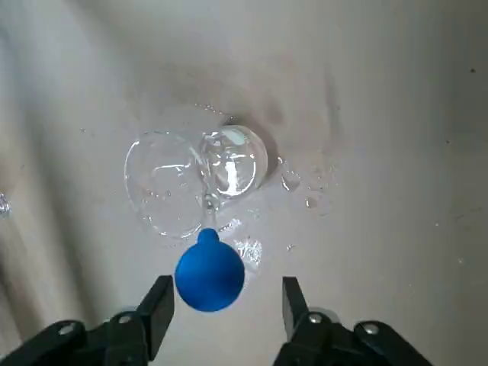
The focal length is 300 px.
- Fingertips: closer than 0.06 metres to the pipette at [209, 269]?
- yes
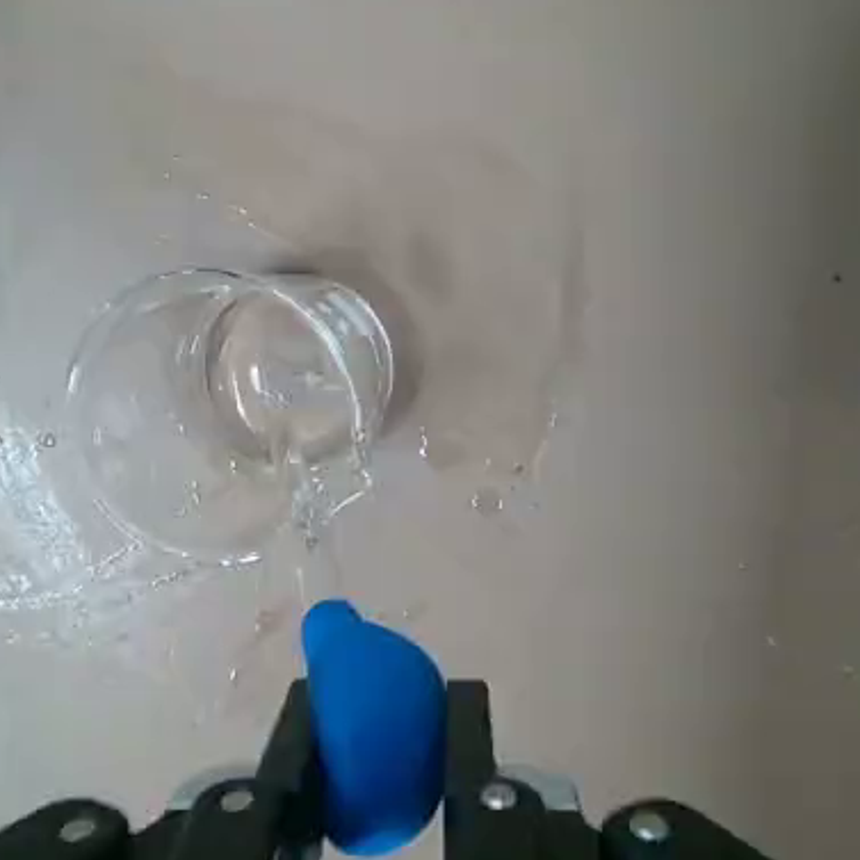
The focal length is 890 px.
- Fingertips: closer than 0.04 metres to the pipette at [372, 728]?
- yes
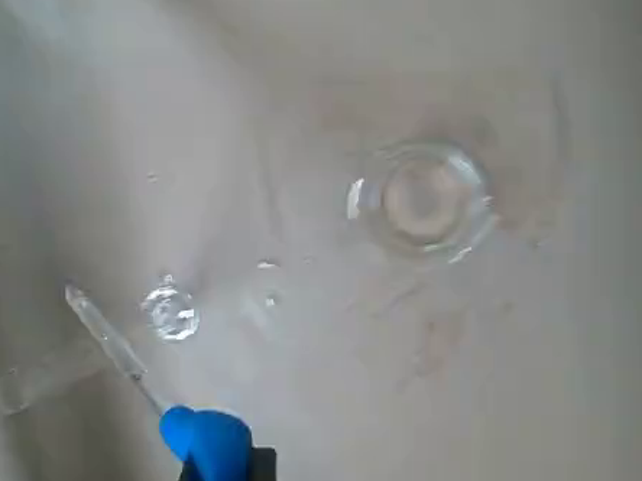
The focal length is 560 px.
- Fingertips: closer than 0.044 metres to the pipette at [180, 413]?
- yes
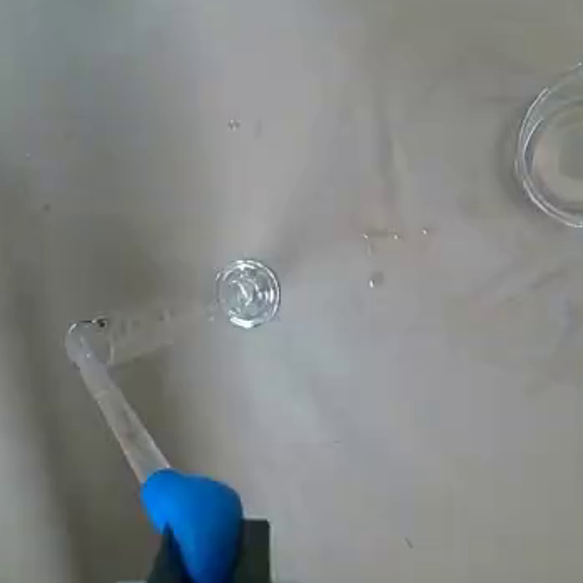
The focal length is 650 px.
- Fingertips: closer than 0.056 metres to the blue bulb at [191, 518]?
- yes
